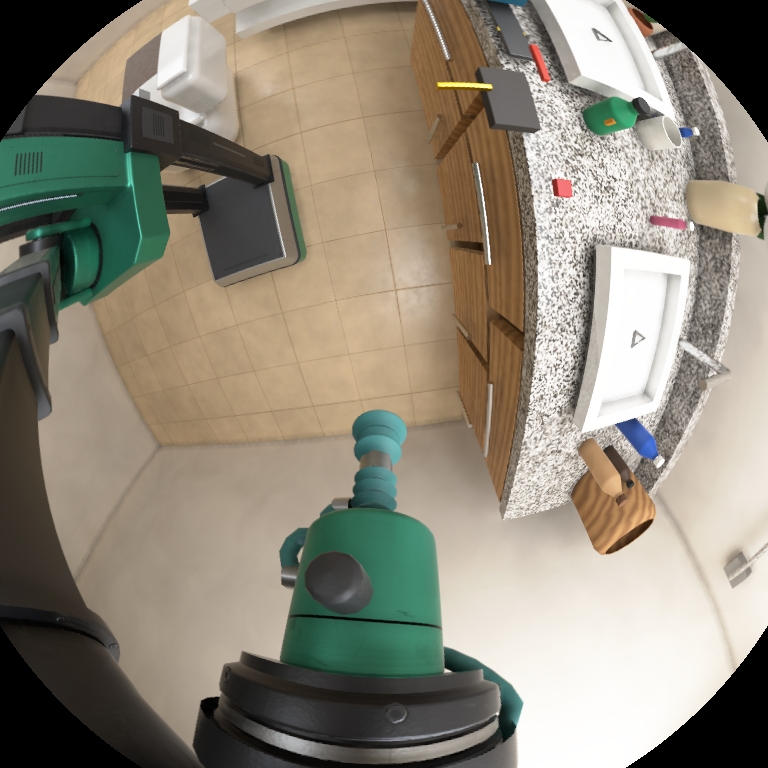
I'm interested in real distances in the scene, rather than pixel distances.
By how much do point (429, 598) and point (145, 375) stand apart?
2.53 metres

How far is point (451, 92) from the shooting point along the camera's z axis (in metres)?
0.48

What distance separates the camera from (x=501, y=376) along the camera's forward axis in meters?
0.79

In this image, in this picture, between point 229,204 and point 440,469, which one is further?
point 440,469

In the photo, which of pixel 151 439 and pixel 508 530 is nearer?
pixel 508 530

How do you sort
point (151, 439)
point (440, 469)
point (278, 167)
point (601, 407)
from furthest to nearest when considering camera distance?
1. point (151, 439)
2. point (440, 469)
3. point (278, 167)
4. point (601, 407)

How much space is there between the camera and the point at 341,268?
4.279ft

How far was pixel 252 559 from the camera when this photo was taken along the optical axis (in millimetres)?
1069

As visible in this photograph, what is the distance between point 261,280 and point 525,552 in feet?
6.12

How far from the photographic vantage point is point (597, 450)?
2.021 ft

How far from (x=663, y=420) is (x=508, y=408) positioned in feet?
2.20

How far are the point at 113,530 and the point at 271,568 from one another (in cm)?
156.4

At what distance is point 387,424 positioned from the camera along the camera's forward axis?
0.379 feet

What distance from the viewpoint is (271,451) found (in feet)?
5.92

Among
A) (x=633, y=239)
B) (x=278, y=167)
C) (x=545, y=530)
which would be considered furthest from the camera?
(x=545, y=530)

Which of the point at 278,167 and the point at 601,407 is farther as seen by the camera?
the point at 278,167

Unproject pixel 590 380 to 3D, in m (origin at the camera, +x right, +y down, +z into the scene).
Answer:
(0.468, -0.008, 0.498)

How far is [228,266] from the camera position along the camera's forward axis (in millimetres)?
1049

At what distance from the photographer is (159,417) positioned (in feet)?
6.09

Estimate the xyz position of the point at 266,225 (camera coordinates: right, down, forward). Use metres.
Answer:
(-0.506, -0.682, 0.965)

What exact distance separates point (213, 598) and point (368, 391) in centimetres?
148.7

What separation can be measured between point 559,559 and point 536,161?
4.409 feet

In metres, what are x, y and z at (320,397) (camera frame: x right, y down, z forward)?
(-0.403, 0.086, 1.704)
